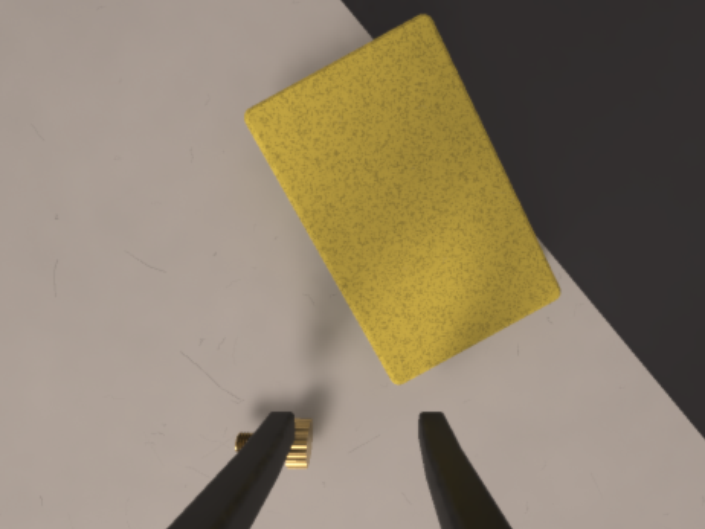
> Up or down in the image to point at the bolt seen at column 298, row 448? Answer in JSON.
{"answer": "down"}
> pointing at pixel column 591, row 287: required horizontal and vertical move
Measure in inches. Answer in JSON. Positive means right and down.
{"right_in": 4.2, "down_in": -1.9}
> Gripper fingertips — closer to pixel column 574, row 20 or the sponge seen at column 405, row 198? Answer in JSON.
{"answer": "sponge seen at column 405, row 198"}
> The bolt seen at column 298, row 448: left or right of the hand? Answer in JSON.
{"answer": "left"}
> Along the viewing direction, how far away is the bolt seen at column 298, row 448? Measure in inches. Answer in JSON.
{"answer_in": 5.1}
